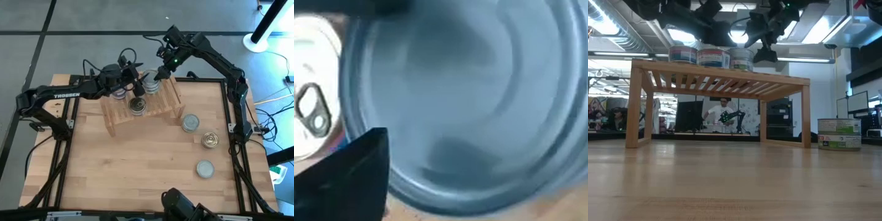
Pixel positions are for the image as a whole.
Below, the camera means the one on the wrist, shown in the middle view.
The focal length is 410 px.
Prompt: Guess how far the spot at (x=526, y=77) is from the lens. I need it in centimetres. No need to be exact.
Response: 11

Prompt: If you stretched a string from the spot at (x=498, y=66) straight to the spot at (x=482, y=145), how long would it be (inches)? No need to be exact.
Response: 1

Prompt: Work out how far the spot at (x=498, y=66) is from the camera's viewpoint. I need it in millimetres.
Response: 114

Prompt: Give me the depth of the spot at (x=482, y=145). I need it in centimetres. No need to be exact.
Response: 12

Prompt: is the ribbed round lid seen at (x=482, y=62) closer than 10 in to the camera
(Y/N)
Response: Y

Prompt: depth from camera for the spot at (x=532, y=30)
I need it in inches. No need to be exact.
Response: 4

